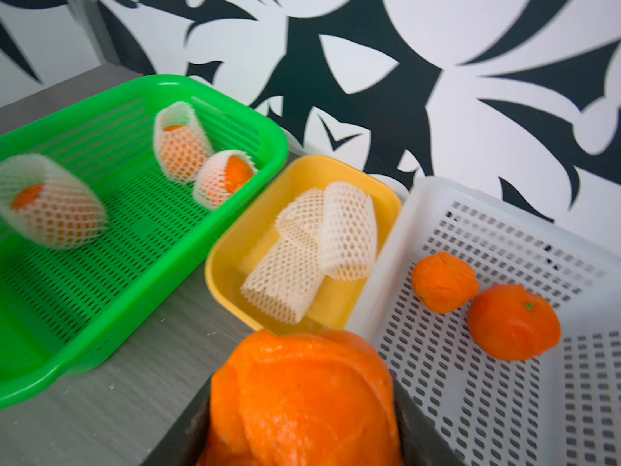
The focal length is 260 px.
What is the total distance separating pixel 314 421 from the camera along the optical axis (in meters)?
0.064

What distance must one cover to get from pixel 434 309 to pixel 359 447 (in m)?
0.280

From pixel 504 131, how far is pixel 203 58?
51.7 centimetres

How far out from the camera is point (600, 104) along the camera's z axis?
0.960ft

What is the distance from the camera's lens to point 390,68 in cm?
36.4

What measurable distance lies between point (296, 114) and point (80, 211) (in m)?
0.349

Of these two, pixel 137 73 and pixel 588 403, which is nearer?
pixel 588 403

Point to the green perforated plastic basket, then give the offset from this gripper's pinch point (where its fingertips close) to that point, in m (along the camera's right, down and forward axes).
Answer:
[127,261], offset (-0.228, -0.018, 0.226)

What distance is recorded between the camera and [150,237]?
343 millimetres

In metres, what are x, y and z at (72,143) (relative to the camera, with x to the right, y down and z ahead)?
(-0.308, -0.107, 0.329)

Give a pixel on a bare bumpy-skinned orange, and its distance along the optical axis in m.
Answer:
(303, 399), 0.067 m

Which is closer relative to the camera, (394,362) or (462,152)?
(394,362)

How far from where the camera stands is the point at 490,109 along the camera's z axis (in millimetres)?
340

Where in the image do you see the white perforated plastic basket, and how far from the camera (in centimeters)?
[393,258], 24.6 centimeters

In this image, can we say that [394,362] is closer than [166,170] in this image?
Yes

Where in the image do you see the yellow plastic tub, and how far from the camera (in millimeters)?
[252,237], 332 millimeters

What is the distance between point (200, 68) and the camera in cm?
51.6

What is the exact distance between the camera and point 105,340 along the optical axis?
22.7cm

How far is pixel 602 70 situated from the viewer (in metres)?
0.277

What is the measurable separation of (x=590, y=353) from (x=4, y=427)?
0.580m

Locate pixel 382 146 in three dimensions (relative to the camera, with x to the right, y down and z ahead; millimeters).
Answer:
(119, -133, 435)
